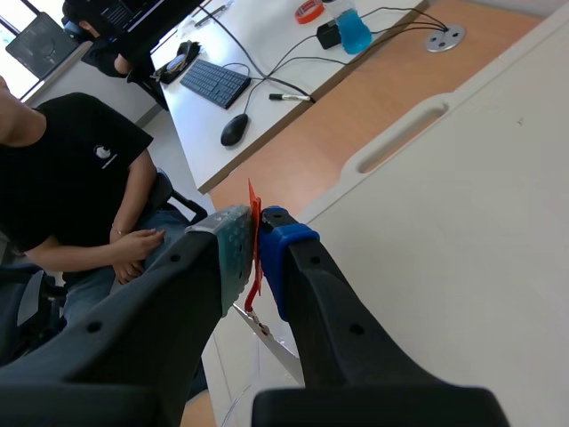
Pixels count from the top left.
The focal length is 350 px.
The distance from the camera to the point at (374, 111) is 69 centimetres.
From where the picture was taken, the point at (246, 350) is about 30 centimetres away.
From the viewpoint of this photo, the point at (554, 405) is 19 centimetres away.
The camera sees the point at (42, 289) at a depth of 118 centimetres.
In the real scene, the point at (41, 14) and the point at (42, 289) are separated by 239 centimetres, point to point.
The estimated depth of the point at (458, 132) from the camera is 30 centimetres.
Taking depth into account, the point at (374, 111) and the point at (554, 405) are 59 centimetres apart.
